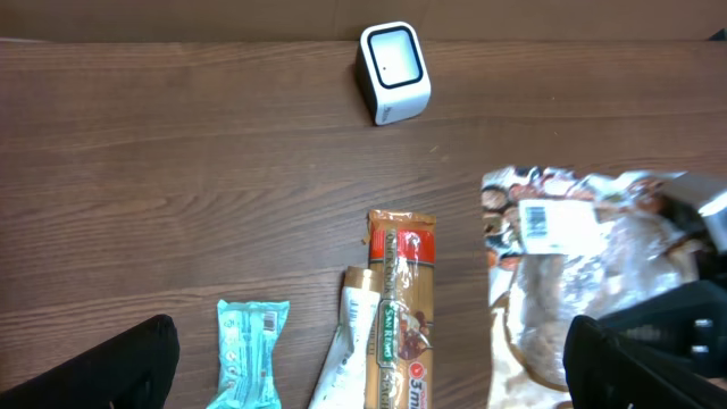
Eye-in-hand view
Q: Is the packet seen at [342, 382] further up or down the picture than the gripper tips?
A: In the picture, the packet seen at [342, 382] appears further down.
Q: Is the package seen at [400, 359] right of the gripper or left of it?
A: Should be right.
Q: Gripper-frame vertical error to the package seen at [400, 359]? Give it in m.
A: It's 0.293 m down in the gripper's frame.
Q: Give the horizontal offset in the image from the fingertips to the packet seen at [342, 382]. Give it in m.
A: Just about 0.026 m left.
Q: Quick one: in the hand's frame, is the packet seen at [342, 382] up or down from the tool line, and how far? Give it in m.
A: You'd move 0.298 m down.
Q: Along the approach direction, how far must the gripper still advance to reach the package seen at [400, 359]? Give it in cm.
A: About 24.9 cm.
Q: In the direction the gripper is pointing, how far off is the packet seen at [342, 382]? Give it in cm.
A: Roughly 22.1 cm ahead of the tips.
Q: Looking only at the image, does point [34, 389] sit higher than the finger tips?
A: No.
